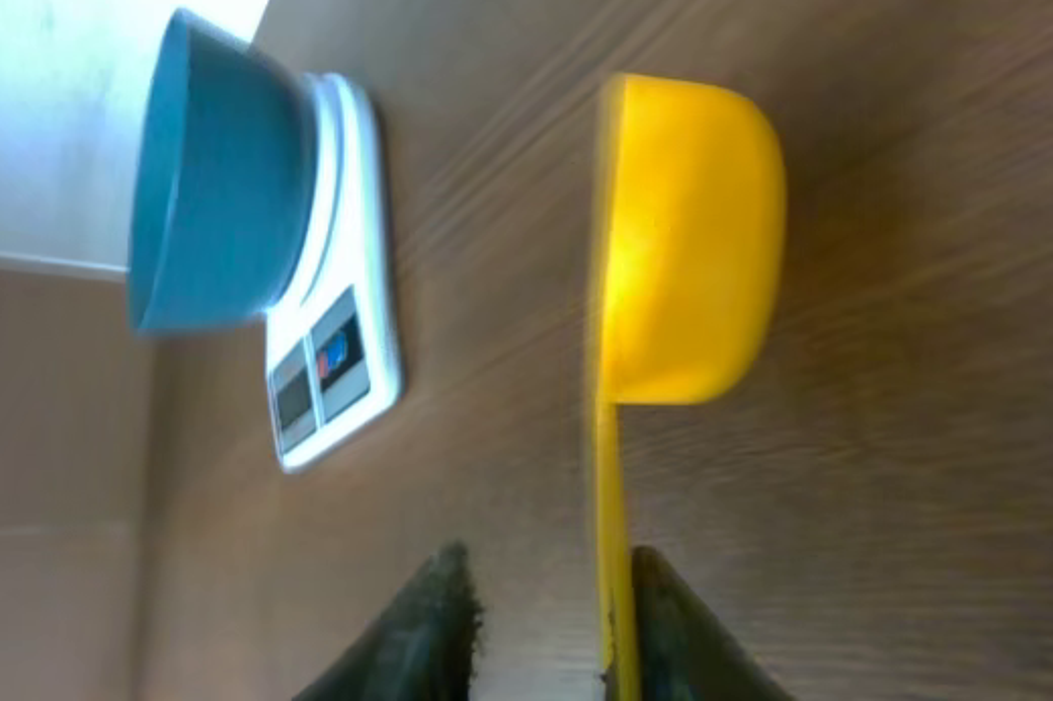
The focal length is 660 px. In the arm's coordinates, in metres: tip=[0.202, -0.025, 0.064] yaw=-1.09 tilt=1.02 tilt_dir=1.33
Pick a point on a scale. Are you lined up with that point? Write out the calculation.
Scale: at (331, 329)
Where the gripper would land if it went straight down: (834, 534)
Gap right in the image ≈ -0.262 m
Gap up in the image ≈ 0.080 m
Image right, in the arm's axes = (cos(yaw), sin(yaw)) = (cos(-1.09), sin(-1.09)) = (0.462, -0.887)
Image up, in the arm's axes = (-sin(yaw), cos(yaw)) = (0.887, 0.462)
Move = gap right · image right + gap up · image up = -0.262 · (0.462, -0.887) + 0.080 · (0.887, 0.462) = (-0.050, 0.269) m
Target = tip + move = (0.202, -0.025) + (-0.050, 0.269) = (0.152, 0.244) m
Length of the move = √((-0.050)² + 0.269²) = 0.274 m
Lined up (within 0.02 m)? 0.274 ≥ 0.02, so no
